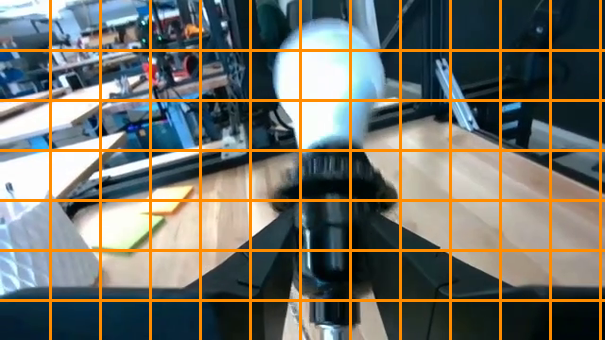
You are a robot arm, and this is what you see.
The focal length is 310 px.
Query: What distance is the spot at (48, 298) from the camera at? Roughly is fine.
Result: 3 cm
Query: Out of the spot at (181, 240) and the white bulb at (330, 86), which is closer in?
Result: The white bulb at (330, 86)
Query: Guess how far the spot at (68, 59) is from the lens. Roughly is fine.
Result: 415 cm
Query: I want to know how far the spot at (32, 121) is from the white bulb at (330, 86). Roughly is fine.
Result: 260 cm
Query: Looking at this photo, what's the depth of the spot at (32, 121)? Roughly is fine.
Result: 199 cm
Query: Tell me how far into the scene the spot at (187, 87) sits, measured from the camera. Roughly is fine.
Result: 194 cm
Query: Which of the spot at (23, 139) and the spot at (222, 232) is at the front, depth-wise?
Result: The spot at (222, 232)
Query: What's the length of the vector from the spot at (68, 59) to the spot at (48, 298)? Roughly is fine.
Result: 545 cm
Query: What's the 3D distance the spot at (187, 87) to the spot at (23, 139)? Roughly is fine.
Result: 96 cm
